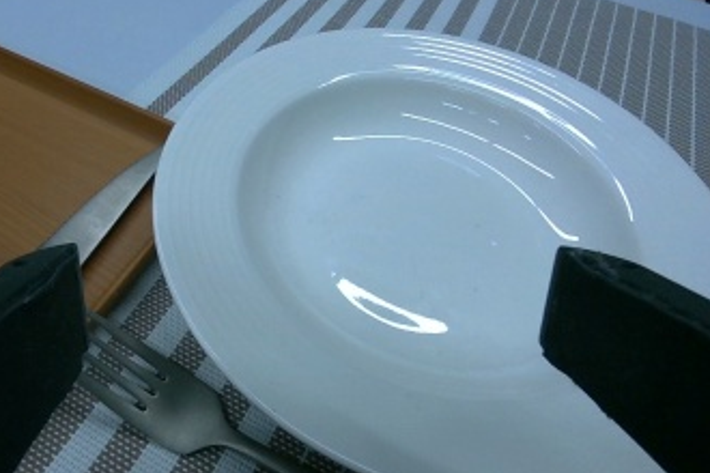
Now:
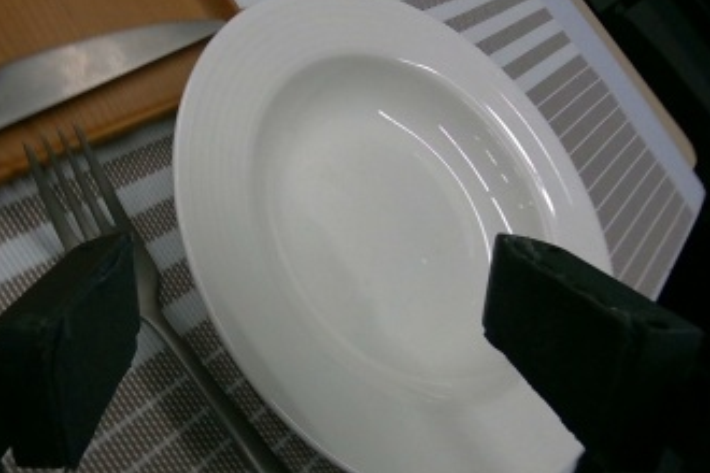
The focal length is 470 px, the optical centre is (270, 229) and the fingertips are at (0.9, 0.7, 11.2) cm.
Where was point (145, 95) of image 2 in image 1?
[133, 241]
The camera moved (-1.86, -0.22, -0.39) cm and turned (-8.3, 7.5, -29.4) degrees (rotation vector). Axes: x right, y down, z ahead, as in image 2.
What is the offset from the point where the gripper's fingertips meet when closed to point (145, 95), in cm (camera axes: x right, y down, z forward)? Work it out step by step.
Same point in image 1: (133, 241)
Lens distortion: small
Without the rotation = (133, 241) rotated by (8.3, -7.5, 29.4) degrees = (93, 85)
Parallax in x = 93 − 145 = -52 px
Pixels from centre = 93 − 270 = -177 px
Depth = (focal length × move right − pixels from centre × move ahead) ÷ parallax = (470 × (-1.86) − (-177) × (-0.39)) ÷ (-52) = (-874.2 − 69.03) ÷ (-52) = -943.23 ÷ (-52) = 18.1 cm
Right of the camera = (x − centre x) × depth ÷ focal length = (145 − 270) × 18.1 ÷ 470 = -4.8 cm
Down from the camera = (y − centre y) × depth ÷ focal length = (95 − 229) × 18.1 ÷ 470 = -5.2 cm
From the fingertips = (right, down, depth) − fingertips = (-4.8, -5.2, 18.1) − (0.9, 0.7, 11.2) = (-5.7, -5.9, 6.9) cm
Between the fingers? no
